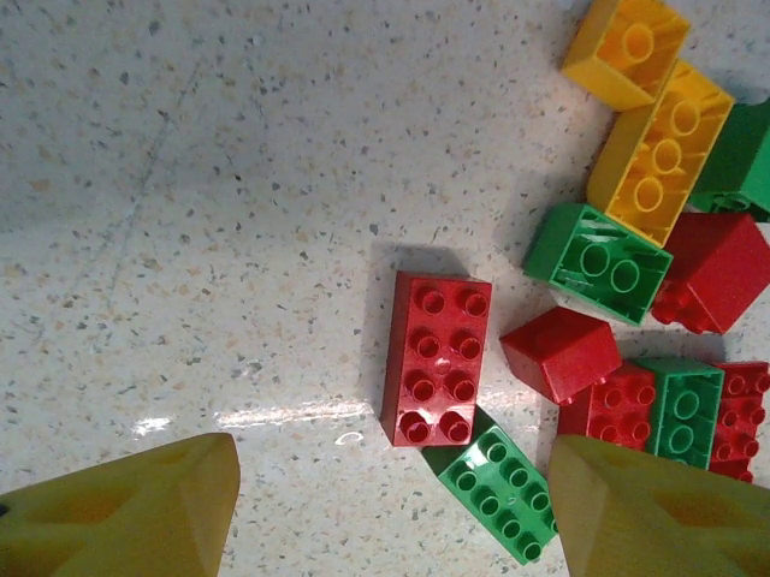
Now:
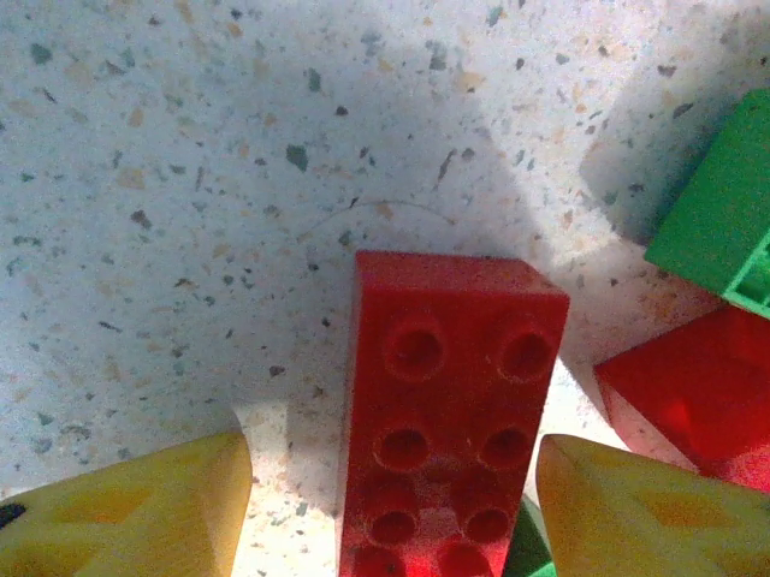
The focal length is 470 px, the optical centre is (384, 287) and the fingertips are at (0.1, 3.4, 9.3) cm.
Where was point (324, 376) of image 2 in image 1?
[379, 335]
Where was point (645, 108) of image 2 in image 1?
[517, 210]
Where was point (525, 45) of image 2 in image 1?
[466, 185]
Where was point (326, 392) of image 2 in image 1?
[380, 344]
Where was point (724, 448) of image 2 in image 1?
[554, 351]
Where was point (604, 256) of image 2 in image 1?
[507, 275]
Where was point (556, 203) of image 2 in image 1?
[483, 250]
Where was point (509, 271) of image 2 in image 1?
[466, 277]
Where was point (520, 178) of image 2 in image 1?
[467, 239]
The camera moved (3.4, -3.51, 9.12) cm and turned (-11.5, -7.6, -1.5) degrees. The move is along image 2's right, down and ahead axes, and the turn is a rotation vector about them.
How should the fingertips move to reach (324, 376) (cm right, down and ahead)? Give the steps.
In image 1: (379, 335)
Lens distortion: small
Without the rotation = (379, 335) rotated by (11.5, 7.6, 1.5) degrees = (442, 241)
Parallax in y = 241 - 376 = -135 px
Pixels from centre = 241 - 287 = -46 px
Depth = (focal length * move down - pixels from centre * move ahead) / parallax = (470 * (-3.51) - (-46) * 9.12) / (-135) = (-1649.7 - (-419.52)) / (-135) = -1230.18 / (-135) = 9.1 cm
Right of the camera = (x - centre x) * depth / focal length = (324 - 384) * 9.1 / 470 = -1.2 cm
Down from the camera = (y - centre y) * depth / focal length = (376 - 287) * 9.1 / 470 = 1.7 cm
Offset = (right, down, depth) - fingertips = (-1.2, 1.7, 9.1) - (0.1, 3.4, 9.3) = (-1.3, -1.7, -0.2) cm
If I closed now, would that point be between the fingertips? maybe
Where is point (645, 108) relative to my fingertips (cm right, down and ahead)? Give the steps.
In image 1: (517, 210)
Lens distortion: too large to triangulate
Depth: about 8.0 cm
Right of the camera = (x - centre x) * depth / focal length = (645 - 384) * 8.0 / 470 = 4.4 cm
Down from the camera = (y - centre y) * depth / focal length = (108 - 287) * 8.0 / 470 = -3.0 cm
Offset = (right, down, depth) - fingertips = (4.4, -3.0, 8.0) - (0.1, 3.4, 9.3) = (4.3, -6.4, -1.3) cm
If I closed now, would that point be between the fingertips? no
